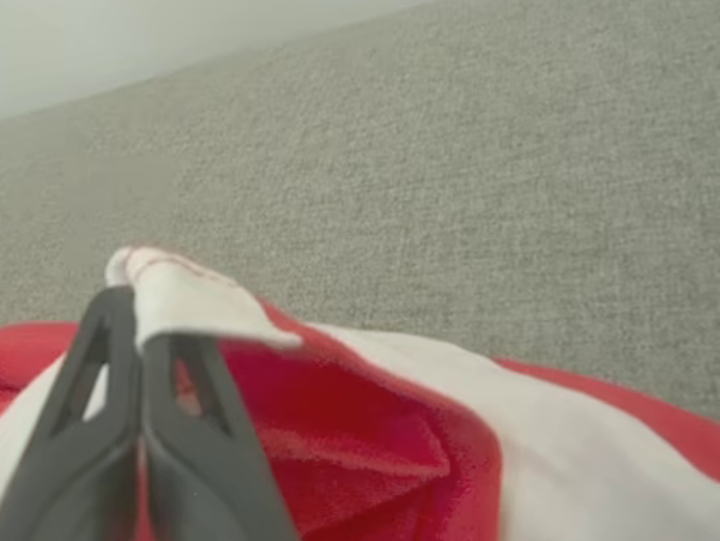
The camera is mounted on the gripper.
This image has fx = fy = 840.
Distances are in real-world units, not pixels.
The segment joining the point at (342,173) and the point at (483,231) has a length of 56 mm.
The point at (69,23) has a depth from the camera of 521 mm.
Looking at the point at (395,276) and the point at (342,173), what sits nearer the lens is the point at (395,276).
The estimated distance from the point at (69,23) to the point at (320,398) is 465 mm.
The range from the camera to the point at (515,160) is 227 mm.
